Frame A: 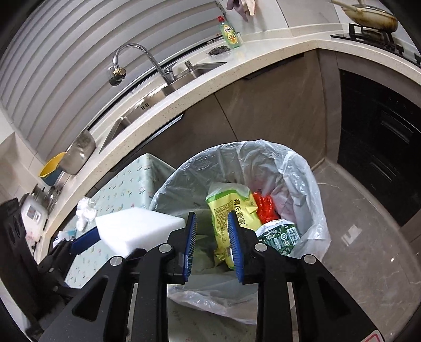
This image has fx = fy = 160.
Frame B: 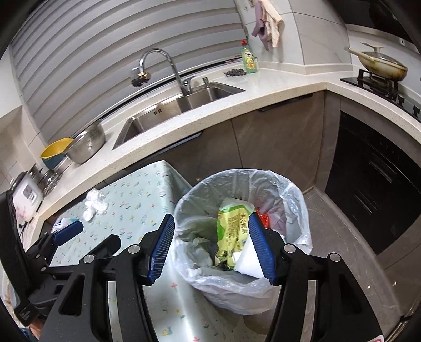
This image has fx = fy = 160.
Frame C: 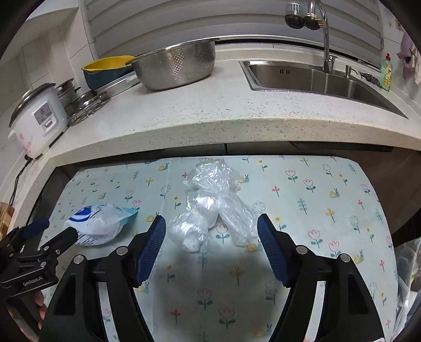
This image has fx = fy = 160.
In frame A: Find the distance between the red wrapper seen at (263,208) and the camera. 299 millimeters
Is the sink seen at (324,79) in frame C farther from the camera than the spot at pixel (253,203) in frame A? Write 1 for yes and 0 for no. 1
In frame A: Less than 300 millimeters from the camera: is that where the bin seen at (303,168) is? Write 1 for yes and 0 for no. 1
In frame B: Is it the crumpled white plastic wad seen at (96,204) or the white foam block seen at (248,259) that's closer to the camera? the white foam block
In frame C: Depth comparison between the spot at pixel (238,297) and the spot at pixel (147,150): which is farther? the spot at pixel (147,150)
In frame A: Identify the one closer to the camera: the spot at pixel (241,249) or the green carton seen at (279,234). the spot at pixel (241,249)
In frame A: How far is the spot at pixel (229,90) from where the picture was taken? 444 millimeters
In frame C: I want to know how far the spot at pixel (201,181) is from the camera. 172 millimeters
